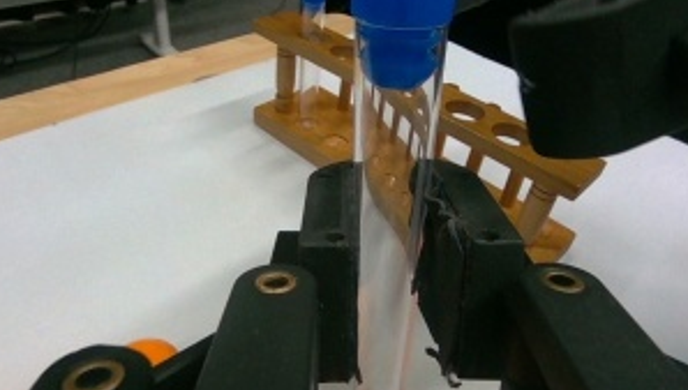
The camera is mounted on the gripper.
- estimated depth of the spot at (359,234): 0.08 m
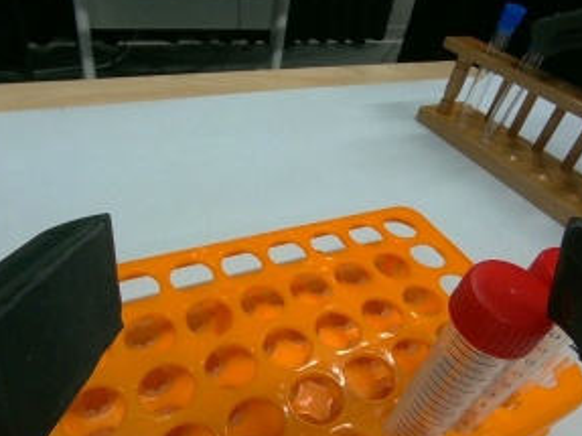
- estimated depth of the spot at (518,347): 0.09 m
